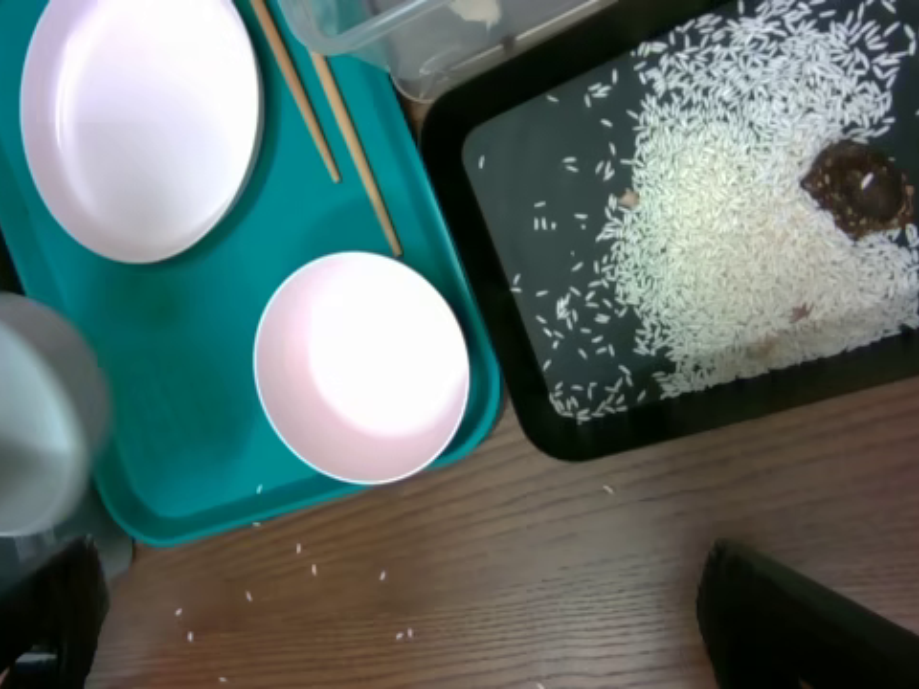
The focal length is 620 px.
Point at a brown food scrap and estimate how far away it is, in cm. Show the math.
Location: (870, 207)
Edges: (822, 151), (898, 227)
Size in the image = sqrt((898 - 822)^2 + (227 - 151)^2) = 107 px
Physical size ≈ 4.5 cm
Distance = focal length * physical size / size in the image = 620 * 4.5 / 107 = 26.1 cm
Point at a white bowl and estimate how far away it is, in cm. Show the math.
Location: (358, 337)
Edges: (361, 253), (361, 483)
Size in the image = 483 - 253 = 230 px
Physical size ≈ 12.4 cm
Distance = focal length * physical size / size in the image = 620 * 12.4 / 230 = 33.4 cm
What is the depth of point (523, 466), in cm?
34.2
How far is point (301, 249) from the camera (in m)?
0.371
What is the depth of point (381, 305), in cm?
34.9
